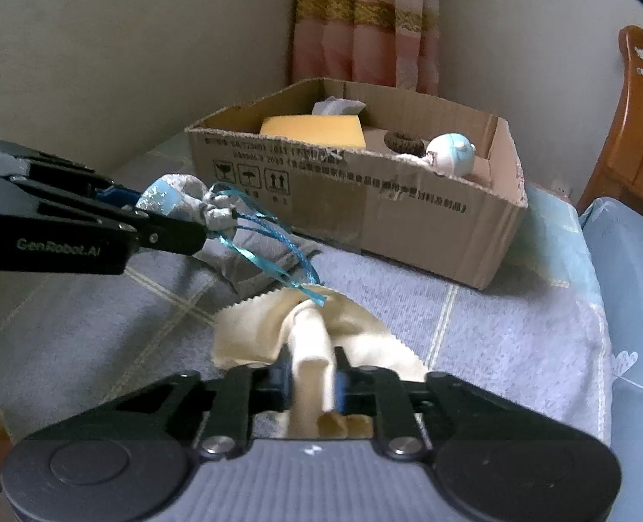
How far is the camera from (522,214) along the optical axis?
0.520 ft

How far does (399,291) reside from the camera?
210 mm

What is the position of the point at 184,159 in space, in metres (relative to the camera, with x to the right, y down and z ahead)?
(-0.166, -0.127, 0.348)

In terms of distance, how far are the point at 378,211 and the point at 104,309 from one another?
20.4 centimetres

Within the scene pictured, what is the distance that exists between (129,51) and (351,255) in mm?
392

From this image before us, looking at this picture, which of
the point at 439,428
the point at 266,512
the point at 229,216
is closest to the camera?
the point at 266,512

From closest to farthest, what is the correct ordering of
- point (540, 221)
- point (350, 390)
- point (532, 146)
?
point (350, 390), point (540, 221), point (532, 146)

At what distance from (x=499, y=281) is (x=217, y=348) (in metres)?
0.206

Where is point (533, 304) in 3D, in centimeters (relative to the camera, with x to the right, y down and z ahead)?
(16.3, 3.1, 20.1)

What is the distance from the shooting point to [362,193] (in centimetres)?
19.8

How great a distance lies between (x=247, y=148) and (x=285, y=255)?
0.268 feet

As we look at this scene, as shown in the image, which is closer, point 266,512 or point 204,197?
point 266,512

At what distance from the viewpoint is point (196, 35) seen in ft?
1.249

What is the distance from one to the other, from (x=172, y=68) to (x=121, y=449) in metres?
0.499

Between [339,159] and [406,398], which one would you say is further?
[339,159]

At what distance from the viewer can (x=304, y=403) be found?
0.105 meters

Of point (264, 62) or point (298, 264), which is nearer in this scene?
point (298, 264)

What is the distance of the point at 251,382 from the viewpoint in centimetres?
8.4

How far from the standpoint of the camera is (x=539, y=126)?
2.657ft

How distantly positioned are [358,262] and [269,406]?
5.98 inches

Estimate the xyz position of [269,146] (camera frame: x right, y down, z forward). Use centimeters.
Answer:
(-3.5, -7.8, 20.3)

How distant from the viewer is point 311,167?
20.1cm

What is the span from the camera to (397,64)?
23.19 inches
